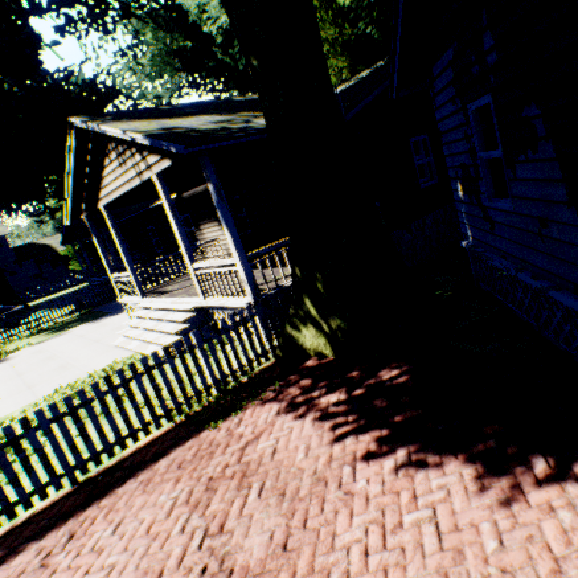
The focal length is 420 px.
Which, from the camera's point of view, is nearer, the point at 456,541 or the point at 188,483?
the point at 456,541

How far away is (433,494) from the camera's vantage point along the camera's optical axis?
4.00 meters

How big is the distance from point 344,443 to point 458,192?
5.55 m

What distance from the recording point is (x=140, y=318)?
598 inches

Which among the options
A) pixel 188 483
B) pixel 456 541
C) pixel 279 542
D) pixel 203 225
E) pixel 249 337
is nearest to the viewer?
pixel 456 541

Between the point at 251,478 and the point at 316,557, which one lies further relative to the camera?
the point at 251,478

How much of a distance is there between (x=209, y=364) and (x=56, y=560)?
344 cm

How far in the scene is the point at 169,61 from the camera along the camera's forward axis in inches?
1948

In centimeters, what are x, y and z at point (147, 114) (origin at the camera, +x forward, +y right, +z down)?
(1211, -388, -486)

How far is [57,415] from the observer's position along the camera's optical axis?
6453 mm

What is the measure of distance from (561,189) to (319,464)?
13.4 ft

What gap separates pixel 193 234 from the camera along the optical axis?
30145 millimetres

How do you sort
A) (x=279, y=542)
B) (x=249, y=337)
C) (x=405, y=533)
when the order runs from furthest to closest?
1. (x=249, y=337)
2. (x=279, y=542)
3. (x=405, y=533)

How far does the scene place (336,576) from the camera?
3.57 m

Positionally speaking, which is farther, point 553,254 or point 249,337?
point 249,337

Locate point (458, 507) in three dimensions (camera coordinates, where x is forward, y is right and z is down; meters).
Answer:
(3.76, 1.55, 1.99)

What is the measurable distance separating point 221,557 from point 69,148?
1267 cm

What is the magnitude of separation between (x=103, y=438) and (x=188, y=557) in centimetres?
304

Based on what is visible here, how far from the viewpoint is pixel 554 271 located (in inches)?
193

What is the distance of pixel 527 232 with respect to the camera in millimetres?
5400

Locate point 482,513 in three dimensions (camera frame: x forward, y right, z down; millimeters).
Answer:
(3600, 1702, 1971)

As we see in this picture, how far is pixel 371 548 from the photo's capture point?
3697mm

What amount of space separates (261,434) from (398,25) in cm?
699
